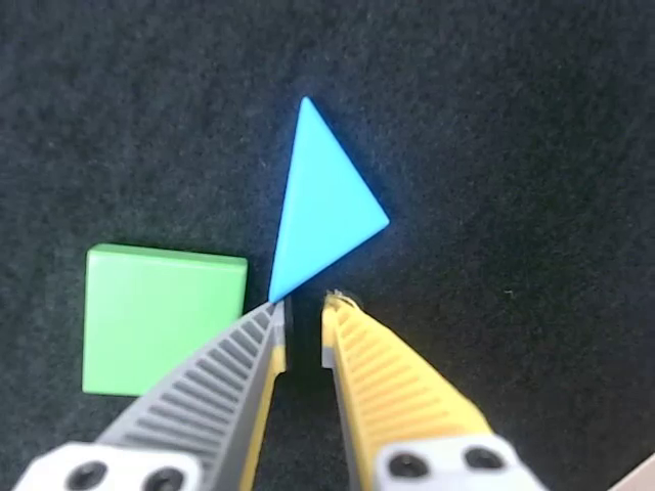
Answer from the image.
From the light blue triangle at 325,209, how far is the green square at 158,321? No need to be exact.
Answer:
~0.05 m
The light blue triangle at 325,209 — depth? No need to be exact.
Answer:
~0.11 m
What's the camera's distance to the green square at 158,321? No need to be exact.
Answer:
~0.11 m
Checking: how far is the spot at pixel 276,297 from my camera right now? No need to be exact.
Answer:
~0.11 m
